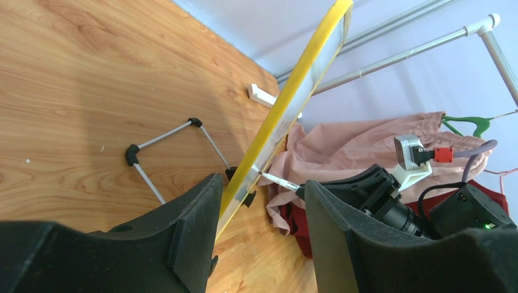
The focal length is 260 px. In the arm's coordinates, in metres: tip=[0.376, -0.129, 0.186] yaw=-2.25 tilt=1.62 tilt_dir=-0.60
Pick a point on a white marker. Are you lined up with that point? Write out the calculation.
White marker: at (284, 183)
Going straight down, the gripper lands at: (85, 250)
Error right in the image ≈ 0.175 m
Error up in the image ≈ 0.148 m
Image right, in the arm's axes = (cos(yaw), sin(yaw)) = (cos(-2.25), sin(-2.25)) = (-0.628, -0.778)
Image up, in the arm's axes = (-sin(yaw), cos(yaw)) = (0.778, -0.628)
Move = error right * image right + error up * image up = 0.175 * (-0.628, -0.778) + 0.148 * (0.778, -0.628) = (0.005, -0.229) m
New position = tip + move = (0.376, -0.129) + (0.005, -0.229) = (0.381, -0.358) m
Distance to move = sqrt(0.005^2 + (-0.229)^2) = 0.229 m
Lined up (within 0.02 m)? 0.229 >= 0.02, so no
